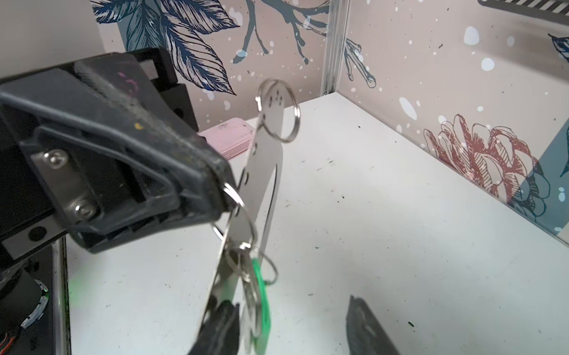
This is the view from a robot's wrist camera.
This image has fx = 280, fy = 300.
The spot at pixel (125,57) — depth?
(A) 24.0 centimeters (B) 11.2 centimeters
(B)
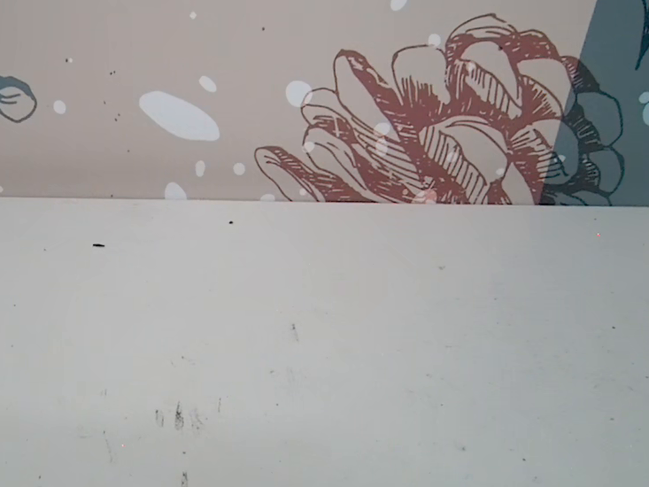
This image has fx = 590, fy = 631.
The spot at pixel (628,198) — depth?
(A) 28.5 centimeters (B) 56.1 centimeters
(B)
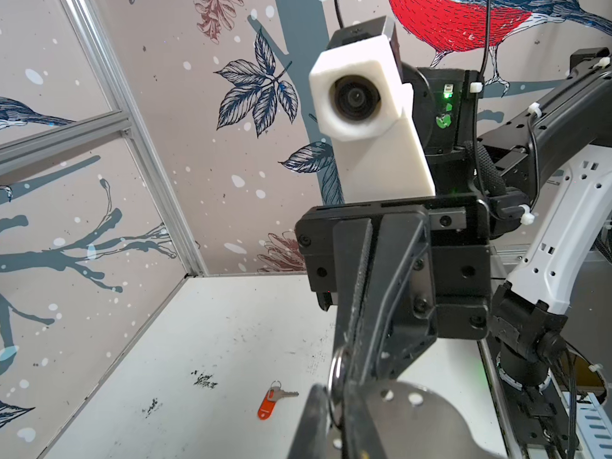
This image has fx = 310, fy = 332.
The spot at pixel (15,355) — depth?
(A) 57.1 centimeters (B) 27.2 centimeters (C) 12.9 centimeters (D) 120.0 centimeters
(A)
